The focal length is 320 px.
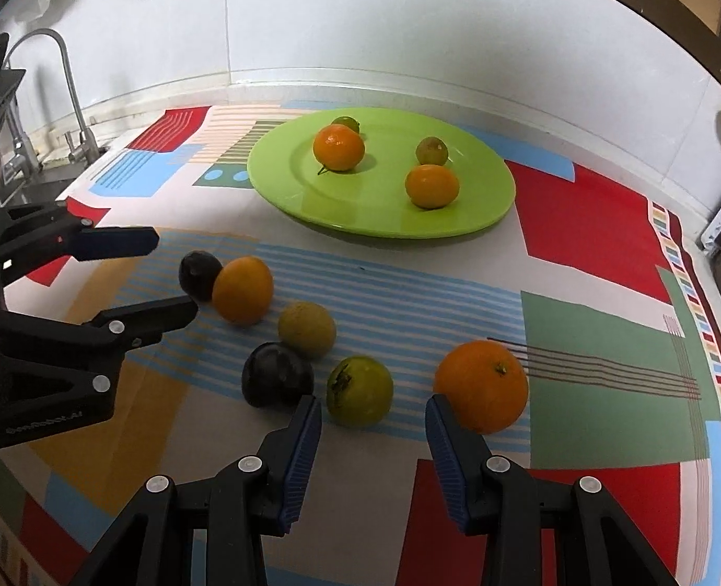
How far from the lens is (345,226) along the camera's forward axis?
0.591 ft

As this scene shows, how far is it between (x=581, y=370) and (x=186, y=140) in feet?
1.40

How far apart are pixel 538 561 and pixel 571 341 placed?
6.23 inches

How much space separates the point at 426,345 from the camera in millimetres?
157

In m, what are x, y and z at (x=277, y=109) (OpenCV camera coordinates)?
(-0.097, -0.214, 0.321)

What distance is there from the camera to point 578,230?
23.6cm

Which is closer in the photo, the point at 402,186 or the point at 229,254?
the point at 229,254

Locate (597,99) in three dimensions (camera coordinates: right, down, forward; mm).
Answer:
(263, -228, 240)

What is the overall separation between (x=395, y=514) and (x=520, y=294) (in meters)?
0.15

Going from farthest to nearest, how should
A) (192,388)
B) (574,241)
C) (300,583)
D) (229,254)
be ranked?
(574,241) > (229,254) > (192,388) > (300,583)

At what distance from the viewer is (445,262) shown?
0.20 metres

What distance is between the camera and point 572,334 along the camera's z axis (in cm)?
16.6

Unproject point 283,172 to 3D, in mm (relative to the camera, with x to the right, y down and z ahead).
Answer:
(-59, -92, 229)

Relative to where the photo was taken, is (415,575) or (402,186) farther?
(402,186)

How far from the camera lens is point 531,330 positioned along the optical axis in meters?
0.17

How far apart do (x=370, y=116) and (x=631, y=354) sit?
319 millimetres

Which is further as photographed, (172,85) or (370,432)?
(172,85)

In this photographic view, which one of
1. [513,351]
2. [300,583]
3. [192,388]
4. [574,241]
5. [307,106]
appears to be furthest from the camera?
[307,106]

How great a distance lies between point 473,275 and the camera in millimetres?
190

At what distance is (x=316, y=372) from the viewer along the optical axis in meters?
0.14

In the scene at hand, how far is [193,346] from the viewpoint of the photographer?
0.15m

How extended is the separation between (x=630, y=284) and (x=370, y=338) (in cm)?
23.0

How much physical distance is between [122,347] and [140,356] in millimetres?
49
